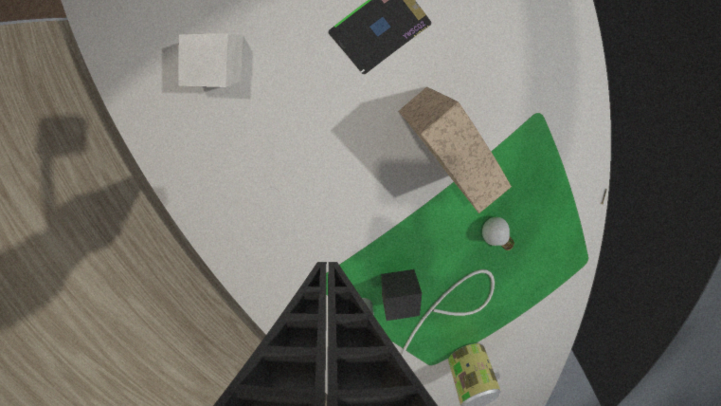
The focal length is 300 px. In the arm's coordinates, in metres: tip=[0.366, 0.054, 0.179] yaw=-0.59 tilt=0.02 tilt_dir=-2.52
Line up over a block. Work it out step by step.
Block: pixel (209, 60)
Going straight down, the gripper lands at: (329, 139)
Error right in the picture ≈ -0.098 m
Error up in the picture ≈ 0.086 m
Picture right, in the arm's axes = (cos(yaw), sin(yaw)) = (cos(-0.59), sin(-0.59)) = (0.831, -0.556)
Picture up, in the arm's axes = (-sin(yaw), cos(yaw)) = (0.556, 0.831)
Move = error right × picture right + error up × picture up = -0.098 × (0.831, -0.556) + 0.086 × (0.556, 0.831) = (-0.034, 0.126) m
New position = tip + move = (0.366, 0.054) + (-0.034, 0.126) = (0.332, 0.180) m
Length of the move = √((-0.034)² + 0.126²) = 0.131 m
Already lined up (within 0.02 m)? 0.131 ≥ 0.02, so no
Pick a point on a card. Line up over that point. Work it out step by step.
Card: pixel (380, 27)
Going straight down, the gripper lands at: (329, 139)
Error right in the picture ≈ 0.048 m
Error up in the picture ≈ 0.112 m
Picture right, in the arm's axes = (cos(yaw), sin(yaw)) = (cos(-0.59), sin(-0.59)) = (0.831, -0.556)
Picture up, in the arm's axes = (-sin(yaw), cos(yaw)) = (0.556, 0.831)
Move = error right × picture right + error up × picture up = 0.048 × (0.831, -0.556) + 0.112 × (0.556, 0.831) = (0.102, 0.066) m
New position = tip + move = (0.366, 0.054) + (0.102, 0.066) = (0.468, 0.120) m
Length of the move = √(0.102² + 0.066²) = 0.121 m
Already lined up (within 0.02 m)? 0.121 ≥ 0.02, so no
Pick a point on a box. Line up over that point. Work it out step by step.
Box: pixel (457, 146)
Going straight down, the gripper lands at: (329, 139)
Error right in the picture ≈ 0.099 m
Error up in the picture ≈ 0.022 m (as if seen from straight overhead; perspective puts the point's pixel below the landing spot)
Picture right, in the arm's axes = (cos(yaw), sin(yaw)) = (cos(-0.59), sin(-0.59)) = (0.831, -0.556)
Picture up, in the arm's axes = (-sin(yaw), cos(yaw)) = (0.556, 0.831)
Move = error right × picture right + error up × picture up = 0.099 × (0.831, -0.556) + 0.022 × (0.556, 0.831) = (0.095, -0.037) m
New position = tip + move = (0.366, 0.054) + (0.095, -0.037) = (0.461, 0.017) m
Length of the move = √(0.095² + (-0.037)²) = 0.102 m
Already lined up (within 0.02 m)? 0.102 ≥ 0.02, so no
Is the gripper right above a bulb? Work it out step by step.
Bulb: pixel (497, 233)
Going straight down, the gripper lands at: (329, 139)
Error right in the picture ≈ 0.197 m
Error up in the picture ≈ -0.098 m
Picture right, in the arm's axes = (cos(yaw), sin(yaw)) = (cos(-0.59), sin(-0.59)) = (0.831, -0.556)
Picture up, in the arm's axes = (-sin(yaw), cos(yaw)) = (0.556, 0.831)
Move = error right × picture right + error up × picture up = 0.197 × (0.831, -0.556) + (-0.098) × (0.556, 0.831) = (0.109, -0.191) m
New position = tip + move = (0.366, 0.054) + (0.109, -0.191) = (0.475, -0.137) m
Length of the move = √(0.109² + (-0.191)²) = 0.220 m
Lined up (within 0.02 m)? 0.220 ≥ 0.02, so no
